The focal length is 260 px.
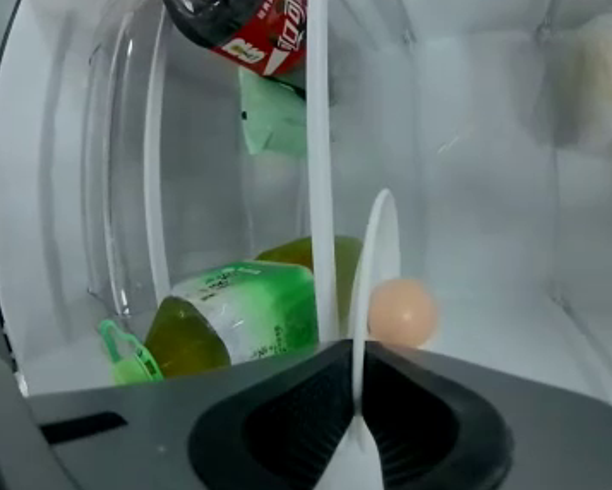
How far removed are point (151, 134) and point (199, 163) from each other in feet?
0.678

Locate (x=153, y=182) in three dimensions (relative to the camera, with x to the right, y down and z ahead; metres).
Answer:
(-0.135, -0.051, 0.217)

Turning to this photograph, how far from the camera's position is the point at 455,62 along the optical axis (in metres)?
0.289

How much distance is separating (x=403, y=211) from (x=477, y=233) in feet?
0.396

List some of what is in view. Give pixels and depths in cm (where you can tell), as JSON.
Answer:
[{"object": "plate", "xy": [369, 281]}, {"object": "green bottle", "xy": [223, 314], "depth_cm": 17.3}, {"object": "egg", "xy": [403, 310], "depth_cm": 13.4}]

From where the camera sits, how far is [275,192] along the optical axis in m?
0.428

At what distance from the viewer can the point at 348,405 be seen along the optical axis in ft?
0.340

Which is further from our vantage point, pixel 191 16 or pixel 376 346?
pixel 191 16

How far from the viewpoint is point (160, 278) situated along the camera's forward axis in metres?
0.222

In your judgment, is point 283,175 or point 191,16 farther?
point 283,175

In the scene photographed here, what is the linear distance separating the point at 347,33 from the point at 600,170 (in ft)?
1.400

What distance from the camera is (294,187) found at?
0.410m

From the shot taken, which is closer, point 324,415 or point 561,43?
point 324,415

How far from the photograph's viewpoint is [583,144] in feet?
0.651

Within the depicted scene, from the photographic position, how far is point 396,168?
37.8cm

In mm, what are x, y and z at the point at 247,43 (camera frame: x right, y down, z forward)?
(-62, -179, 200)

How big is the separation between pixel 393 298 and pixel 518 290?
31.8 centimetres

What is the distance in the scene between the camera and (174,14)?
0.172 metres
